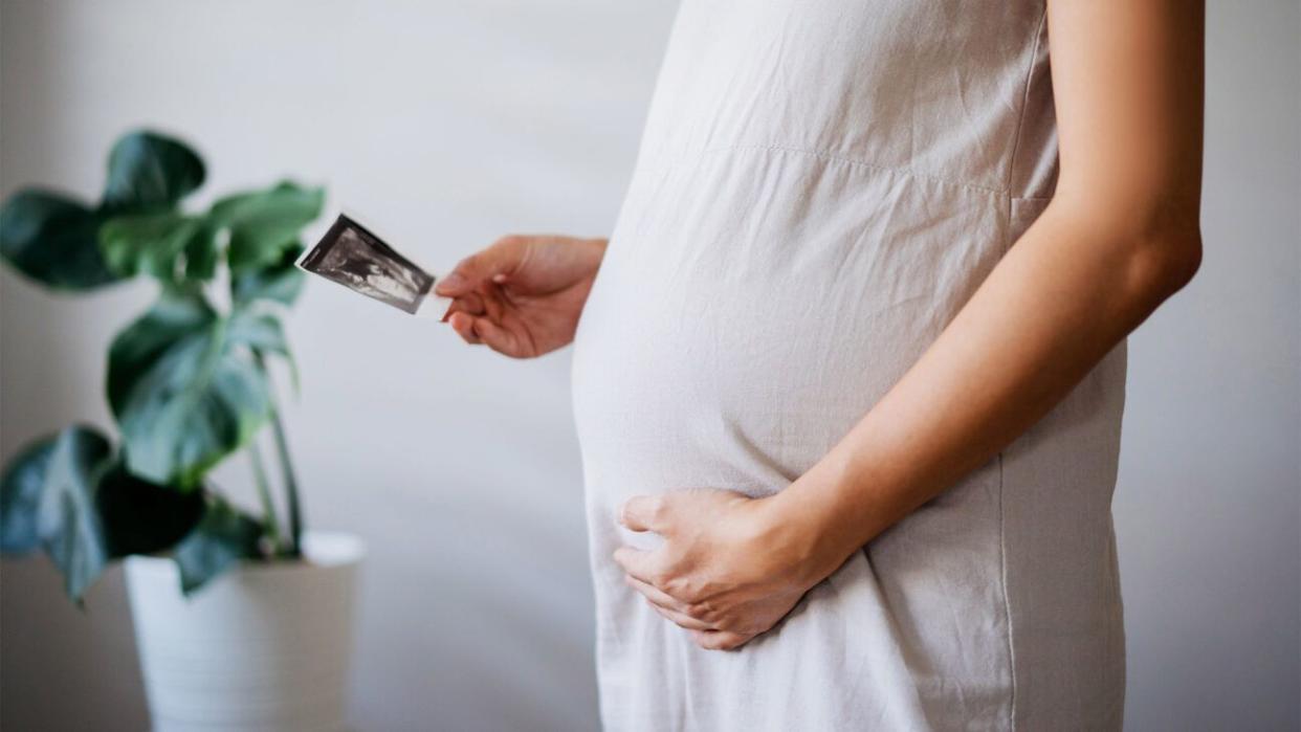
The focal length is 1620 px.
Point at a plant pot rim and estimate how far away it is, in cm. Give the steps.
Location: (311, 559)
Endpoints: (129, 561), (364, 549)
Apparent size = √((364 − 129)² + (561 − 549)²) = 235 px
True size ≈ 19.0 cm
Depth = focal length × true size ÷ apparent size = 1620 × 19.0 ÷ 235 = 131.0 cm
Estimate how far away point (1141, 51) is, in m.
0.555
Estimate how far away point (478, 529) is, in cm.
142.9
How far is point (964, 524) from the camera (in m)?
0.607
